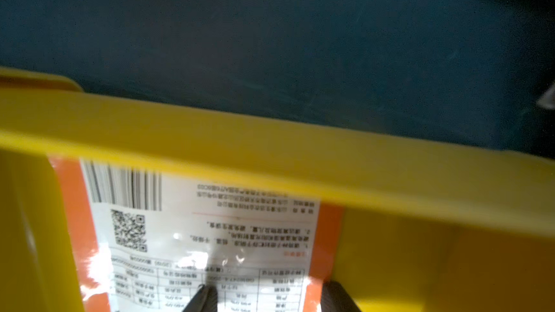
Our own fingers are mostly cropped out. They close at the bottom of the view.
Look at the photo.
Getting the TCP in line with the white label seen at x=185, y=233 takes 4 cm left and 3 cm up.
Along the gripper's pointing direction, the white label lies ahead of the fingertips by 1 cm.
